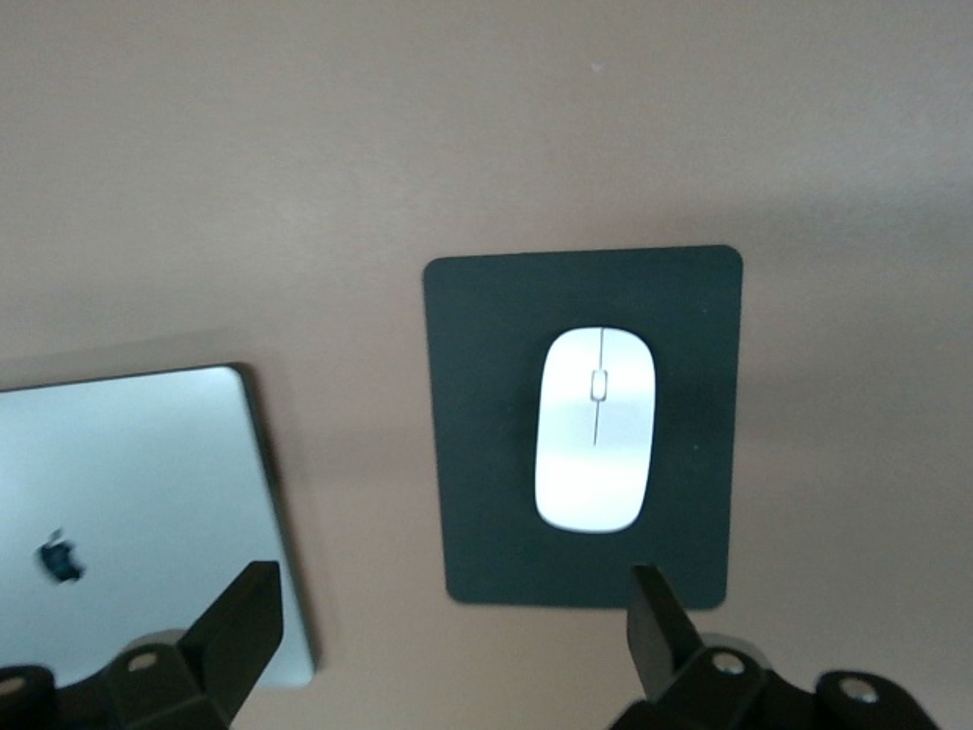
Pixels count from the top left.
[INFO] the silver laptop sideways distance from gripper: Left 8.1 inches
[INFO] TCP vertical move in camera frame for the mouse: Up
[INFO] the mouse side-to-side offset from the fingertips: Right 2.4 inches
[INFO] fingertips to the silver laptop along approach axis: 7.5 inches
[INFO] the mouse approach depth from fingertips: 5.1 inches
